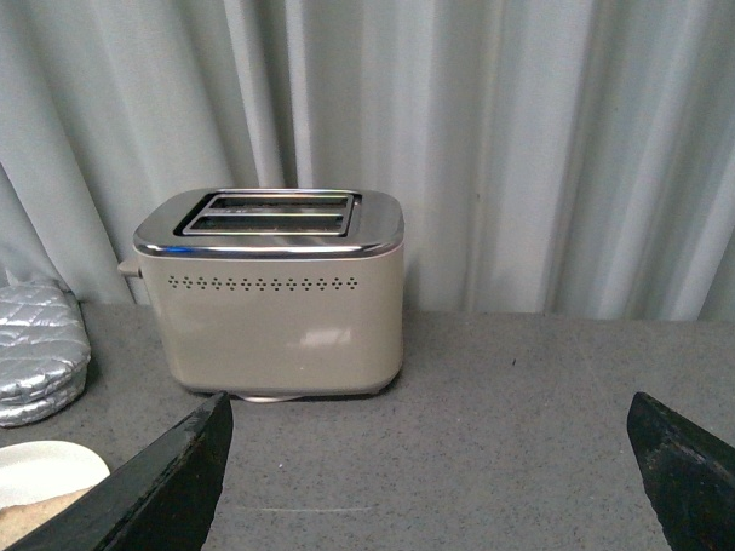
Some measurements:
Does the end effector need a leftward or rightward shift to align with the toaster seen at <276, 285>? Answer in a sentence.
To line up with the toaster seen at <276, 285>, the gripper must shift left.

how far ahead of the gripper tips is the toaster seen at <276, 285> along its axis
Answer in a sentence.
The along-axis distance from the fingertips to the toaster seen at <276, 285> works out to 30.2 cm.

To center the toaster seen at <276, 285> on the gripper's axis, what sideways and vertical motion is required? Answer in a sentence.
The in-plane displacement from the gripper axis to the toaster seen at <276, 285> amounts to 10.2 cm to the left and 13.7 cm down.

